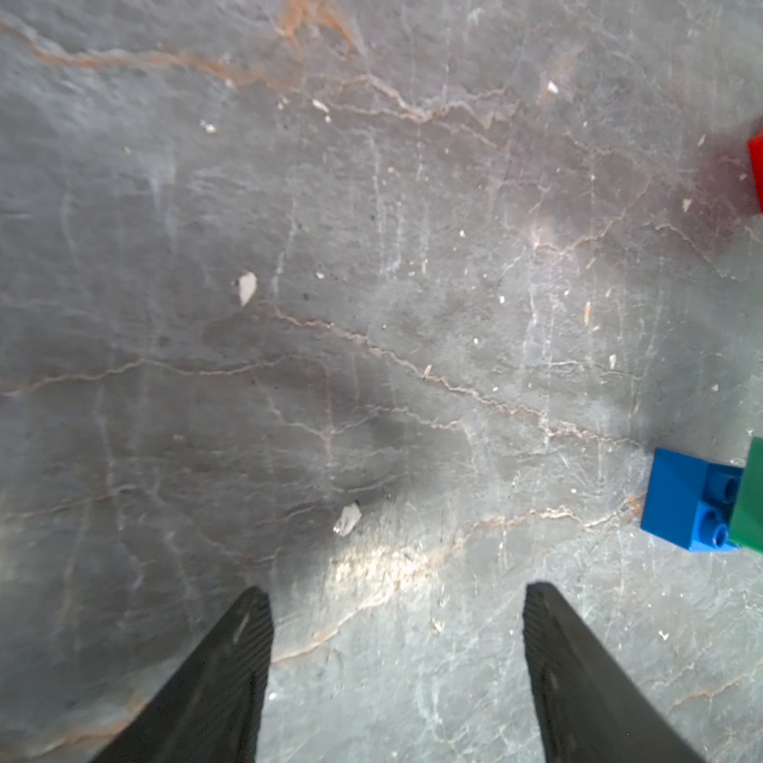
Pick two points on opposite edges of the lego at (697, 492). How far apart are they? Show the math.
Actual size: about 3.1 cm
Edge pixels: (686, 548), (704, 461)
Apparent size = sqrt((704 - 686)^2 + (548 - 461)^2) = 89 px
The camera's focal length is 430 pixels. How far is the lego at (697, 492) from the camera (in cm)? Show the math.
Depth = focal length * actual size / apparent size = 430 * 3.1 / 89 = 15.0 cm
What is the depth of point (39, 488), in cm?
8.1
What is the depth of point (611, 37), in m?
0.14
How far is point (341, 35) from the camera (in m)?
0.10
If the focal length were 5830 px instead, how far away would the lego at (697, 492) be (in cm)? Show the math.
Depth = focal length * actual size / apparent size = 5830 * 3.1 / 89 = 203.1 cm
